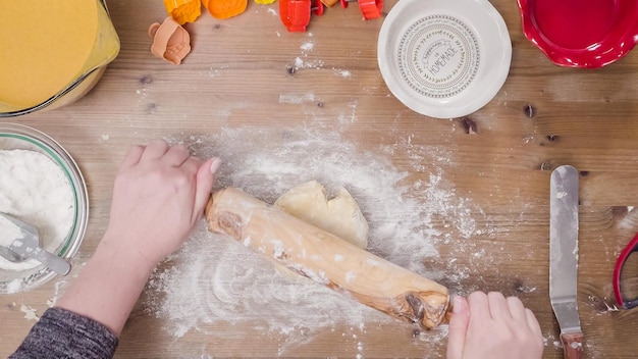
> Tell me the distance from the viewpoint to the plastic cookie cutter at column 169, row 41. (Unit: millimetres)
1003mm or so.
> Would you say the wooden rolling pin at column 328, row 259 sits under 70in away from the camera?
Yes.
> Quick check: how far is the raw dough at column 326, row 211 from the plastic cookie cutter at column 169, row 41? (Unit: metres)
I'd say 0.255m.
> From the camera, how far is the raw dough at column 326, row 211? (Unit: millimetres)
Looks like 986mm.
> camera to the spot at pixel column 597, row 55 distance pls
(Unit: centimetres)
Maybe 97.7cm.
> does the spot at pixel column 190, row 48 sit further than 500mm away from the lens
Yes.
